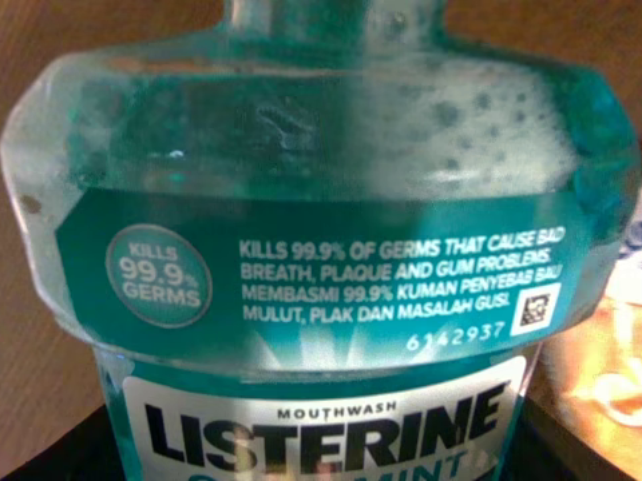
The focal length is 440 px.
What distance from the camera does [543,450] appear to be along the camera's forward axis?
6.5cm

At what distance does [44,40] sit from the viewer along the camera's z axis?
157 millimetres

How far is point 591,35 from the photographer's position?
114mm

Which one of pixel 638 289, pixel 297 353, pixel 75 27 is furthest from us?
pixel 75 27

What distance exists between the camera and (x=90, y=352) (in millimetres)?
152

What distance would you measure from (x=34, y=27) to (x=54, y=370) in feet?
0.416

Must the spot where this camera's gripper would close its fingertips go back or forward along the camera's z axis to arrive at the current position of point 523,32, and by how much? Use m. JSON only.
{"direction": "forward", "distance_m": 0.023}

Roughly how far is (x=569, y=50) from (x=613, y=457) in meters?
0.107

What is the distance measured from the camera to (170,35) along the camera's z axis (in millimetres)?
146

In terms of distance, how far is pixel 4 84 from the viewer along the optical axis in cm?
16.0

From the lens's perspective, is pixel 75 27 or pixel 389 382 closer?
pixel 389 382

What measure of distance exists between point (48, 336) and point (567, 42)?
0.627 ft

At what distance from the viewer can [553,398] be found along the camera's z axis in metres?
0.115

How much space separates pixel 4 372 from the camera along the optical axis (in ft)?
0.525

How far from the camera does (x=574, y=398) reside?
11.3 centimetres

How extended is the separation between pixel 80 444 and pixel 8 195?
135mm

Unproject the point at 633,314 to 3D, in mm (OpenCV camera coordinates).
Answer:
(79, 19, 109)

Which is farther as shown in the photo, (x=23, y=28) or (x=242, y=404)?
(x=23, y=28)

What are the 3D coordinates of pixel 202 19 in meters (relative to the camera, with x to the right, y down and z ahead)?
(-0.039, -0.074, 0.143)

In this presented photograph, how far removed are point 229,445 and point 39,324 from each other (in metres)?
0.136

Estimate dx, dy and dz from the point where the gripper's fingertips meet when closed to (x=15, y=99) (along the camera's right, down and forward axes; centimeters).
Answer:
(-11.3, -8.7, 6.4)

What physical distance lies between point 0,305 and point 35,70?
0.089 metres

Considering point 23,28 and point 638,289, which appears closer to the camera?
point 638,289

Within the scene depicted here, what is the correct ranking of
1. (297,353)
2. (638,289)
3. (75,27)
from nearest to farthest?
(297,353) → (638,289) → (75,27)

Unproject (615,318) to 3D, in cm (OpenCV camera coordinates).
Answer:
(7.5, 2.0, 11.0)

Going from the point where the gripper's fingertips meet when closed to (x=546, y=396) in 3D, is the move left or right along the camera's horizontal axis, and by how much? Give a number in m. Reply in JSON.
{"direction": "right", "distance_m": 0.061}

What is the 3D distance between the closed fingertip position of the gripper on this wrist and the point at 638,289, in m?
0.085
